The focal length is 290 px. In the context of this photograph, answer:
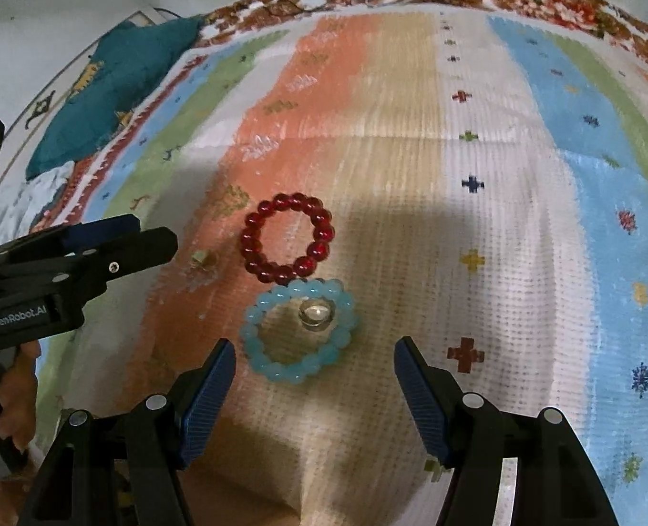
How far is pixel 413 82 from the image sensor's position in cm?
25.9

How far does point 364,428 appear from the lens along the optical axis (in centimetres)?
13.1

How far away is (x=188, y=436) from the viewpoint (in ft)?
0.211

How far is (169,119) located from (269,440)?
0.477 m

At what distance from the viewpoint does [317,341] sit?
161 millimetres

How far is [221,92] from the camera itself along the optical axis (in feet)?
1.219

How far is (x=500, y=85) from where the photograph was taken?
0.225 meters

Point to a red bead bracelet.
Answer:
(286, 237)

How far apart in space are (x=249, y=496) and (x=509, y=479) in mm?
141

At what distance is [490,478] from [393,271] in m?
0.133

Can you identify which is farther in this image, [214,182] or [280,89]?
[280,89]

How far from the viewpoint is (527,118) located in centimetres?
19.4

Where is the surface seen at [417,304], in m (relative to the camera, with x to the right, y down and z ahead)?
(0.052, 0.023, 0.156)

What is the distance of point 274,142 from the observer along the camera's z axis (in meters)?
0.262

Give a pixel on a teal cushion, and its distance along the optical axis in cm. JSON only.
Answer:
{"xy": [116, 90], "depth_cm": 46.8}

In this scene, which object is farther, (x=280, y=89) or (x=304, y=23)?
(x=304, y=23)

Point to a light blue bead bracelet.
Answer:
(299,330)

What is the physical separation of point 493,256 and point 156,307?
0.797ft

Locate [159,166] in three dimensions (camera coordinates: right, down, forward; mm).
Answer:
(-208, -124, 316)

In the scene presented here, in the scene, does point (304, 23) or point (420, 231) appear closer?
point (420, 231)
